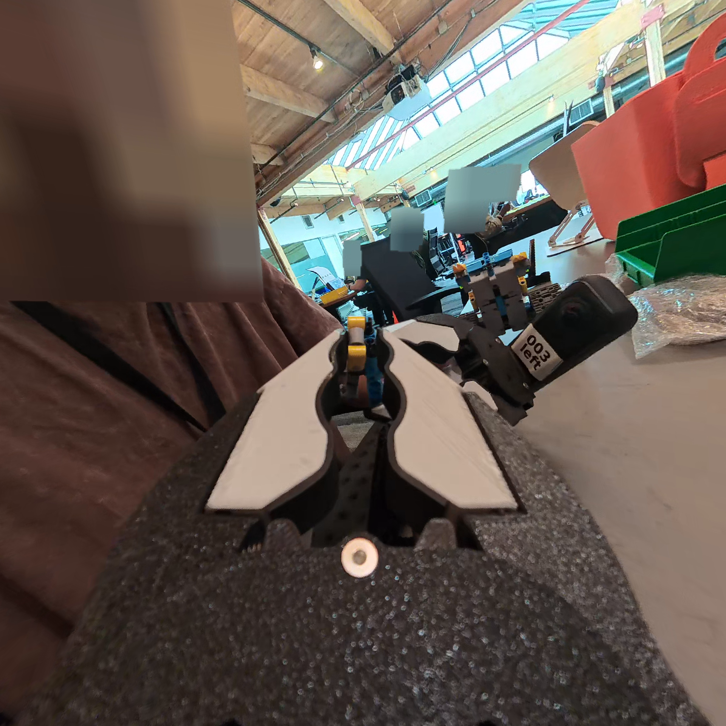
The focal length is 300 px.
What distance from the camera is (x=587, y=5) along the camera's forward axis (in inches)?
162.28

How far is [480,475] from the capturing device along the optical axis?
69 mm

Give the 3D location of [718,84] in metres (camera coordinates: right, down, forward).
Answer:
(0.500, -0.392, 0.428)

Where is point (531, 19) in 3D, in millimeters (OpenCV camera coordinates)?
(2338, -4773, 4228)

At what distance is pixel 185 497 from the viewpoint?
0.065 m

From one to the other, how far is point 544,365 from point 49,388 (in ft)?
1.196

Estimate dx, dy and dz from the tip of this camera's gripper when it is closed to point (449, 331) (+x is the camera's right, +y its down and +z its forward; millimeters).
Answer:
(68, -9, 83)

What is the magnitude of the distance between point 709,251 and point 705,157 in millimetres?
244

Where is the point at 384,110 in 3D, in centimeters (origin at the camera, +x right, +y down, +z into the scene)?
(28.4, -335.5, 404.9)

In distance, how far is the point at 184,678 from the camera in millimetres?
40

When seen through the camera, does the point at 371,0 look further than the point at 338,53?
No

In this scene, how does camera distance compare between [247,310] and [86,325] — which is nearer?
[86,325]

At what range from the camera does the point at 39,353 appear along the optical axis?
0.717 ft

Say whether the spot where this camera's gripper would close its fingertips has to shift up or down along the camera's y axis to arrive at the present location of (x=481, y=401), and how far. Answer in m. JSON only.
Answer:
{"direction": "down", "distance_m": 0.027}

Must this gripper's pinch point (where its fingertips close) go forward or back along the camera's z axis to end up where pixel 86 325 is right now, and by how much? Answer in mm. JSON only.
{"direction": "forward", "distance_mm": 90}

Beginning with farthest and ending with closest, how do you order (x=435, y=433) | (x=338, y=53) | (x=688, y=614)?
(x=338, y=53) → (x=688, y=614) → (x=435, y=433)

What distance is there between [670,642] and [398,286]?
133.5 centimetres

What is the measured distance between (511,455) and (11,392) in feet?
0.981

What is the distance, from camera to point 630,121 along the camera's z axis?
51.5cm

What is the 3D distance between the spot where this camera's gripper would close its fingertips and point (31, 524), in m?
0.245

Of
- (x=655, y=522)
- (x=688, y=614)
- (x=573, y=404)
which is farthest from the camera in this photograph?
(x=573, y=404)

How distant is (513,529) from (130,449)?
0.942 feet

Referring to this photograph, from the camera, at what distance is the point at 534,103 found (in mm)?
4850

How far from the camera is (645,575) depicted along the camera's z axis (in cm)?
16.7

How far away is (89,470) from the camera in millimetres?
221

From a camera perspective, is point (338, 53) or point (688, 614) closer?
point (688, 614)

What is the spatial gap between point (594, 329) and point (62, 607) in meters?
0.390
